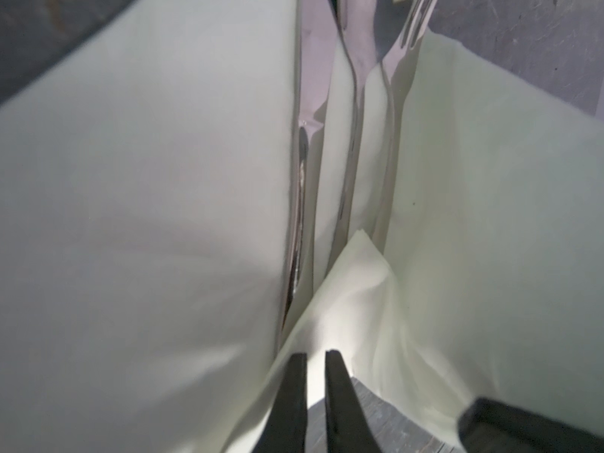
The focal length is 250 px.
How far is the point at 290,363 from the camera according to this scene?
0.086m

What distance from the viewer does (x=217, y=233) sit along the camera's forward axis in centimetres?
7.9

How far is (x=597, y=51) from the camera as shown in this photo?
0.958 feet

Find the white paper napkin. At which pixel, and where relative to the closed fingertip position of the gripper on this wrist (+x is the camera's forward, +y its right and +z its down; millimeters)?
(140, 196), offset (-29, -43, -56)

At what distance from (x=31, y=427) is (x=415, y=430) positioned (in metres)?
0.234

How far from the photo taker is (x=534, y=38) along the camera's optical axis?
0.605ft

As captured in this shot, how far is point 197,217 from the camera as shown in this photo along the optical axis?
0.074 meters

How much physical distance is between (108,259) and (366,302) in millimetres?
88

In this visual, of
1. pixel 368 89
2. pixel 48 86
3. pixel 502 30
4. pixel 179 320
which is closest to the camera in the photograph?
pixel 48 86

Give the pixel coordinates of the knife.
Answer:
(307, 78)

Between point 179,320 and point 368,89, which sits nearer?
point 179,320

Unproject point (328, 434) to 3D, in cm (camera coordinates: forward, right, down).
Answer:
(8.0, 0.8, 6.0)

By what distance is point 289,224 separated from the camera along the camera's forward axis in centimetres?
9.2

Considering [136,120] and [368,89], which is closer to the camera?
[136,120]

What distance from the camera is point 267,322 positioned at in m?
0.096

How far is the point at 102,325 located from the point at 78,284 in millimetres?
12

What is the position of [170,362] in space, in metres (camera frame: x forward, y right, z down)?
(0.079, -0.040, 0.038)

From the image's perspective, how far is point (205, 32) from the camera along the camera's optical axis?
66 mm

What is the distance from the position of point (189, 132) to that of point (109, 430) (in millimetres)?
80
